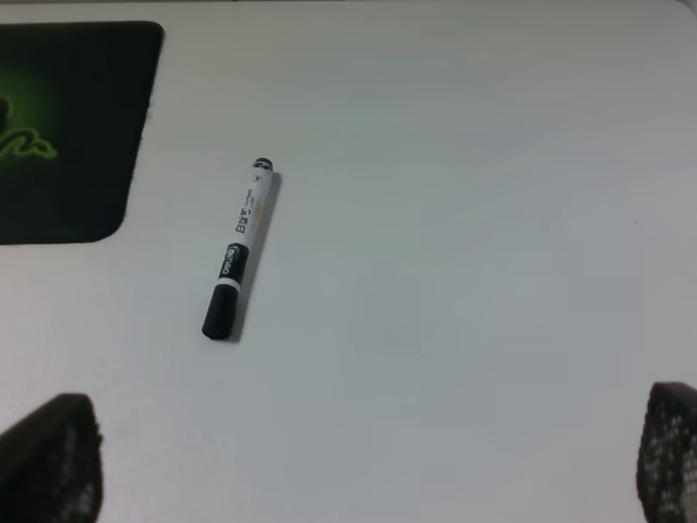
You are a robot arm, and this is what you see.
Prompt: Based on this photo, what's the distance between the pen @ (239, 246) and the spot at (544, 446)?
A: 21.4 centimeters B: 37.4 centimeters
Response: A

Prompt: Of the two, the pen @ (239, 246) and the spot at (544, 446), which one is farther back?
A: the pen @ (239, 246) B: the spot at (544, 446)
Response: A

Prompt: Given the spot at (147, 318) and the spot at (73, 73), return the one closer to the camera.
A: the spot at (73, 73) B: the spot at (147, 318)
Response: B

Prompt: What's the distance from my viewpoint to the spot at (505, 26)?
A: 60.1 centimeters B: 92.3 centimeters
Response: A

